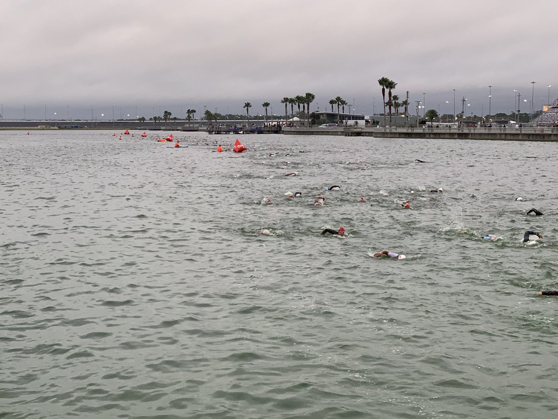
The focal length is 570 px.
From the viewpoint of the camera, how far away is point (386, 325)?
9.66 m

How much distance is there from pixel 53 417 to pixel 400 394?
13.9 ft

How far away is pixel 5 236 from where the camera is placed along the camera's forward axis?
1734 cm

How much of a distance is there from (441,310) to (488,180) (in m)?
26.4

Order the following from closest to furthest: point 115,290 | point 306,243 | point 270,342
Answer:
point 270,342 → point 115,290 → point 306,243

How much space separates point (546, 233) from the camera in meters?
17.5

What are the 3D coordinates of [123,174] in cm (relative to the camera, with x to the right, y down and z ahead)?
(-1107, -250, 4031)

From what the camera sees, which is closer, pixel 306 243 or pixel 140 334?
pixel 140 334

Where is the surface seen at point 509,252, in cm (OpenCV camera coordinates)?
(612, 113, 1500)

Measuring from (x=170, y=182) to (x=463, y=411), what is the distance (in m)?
29.8

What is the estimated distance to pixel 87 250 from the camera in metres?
15.5

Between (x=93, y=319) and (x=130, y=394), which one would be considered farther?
(x=93, y=319)

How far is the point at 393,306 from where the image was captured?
1071 centimetres

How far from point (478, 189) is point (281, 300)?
71.8 ft

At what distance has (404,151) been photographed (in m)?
70.8

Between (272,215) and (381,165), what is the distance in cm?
2748

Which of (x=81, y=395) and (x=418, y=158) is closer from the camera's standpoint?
(x=81, y=395)

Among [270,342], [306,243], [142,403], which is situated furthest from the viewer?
[306,243]

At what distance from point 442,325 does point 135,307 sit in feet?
18.5

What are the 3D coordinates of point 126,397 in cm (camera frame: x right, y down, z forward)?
(-193, 237, 716)

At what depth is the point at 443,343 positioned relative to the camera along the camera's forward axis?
29.1 ft

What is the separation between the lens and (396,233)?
688 inches

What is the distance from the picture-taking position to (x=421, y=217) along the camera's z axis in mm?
20578
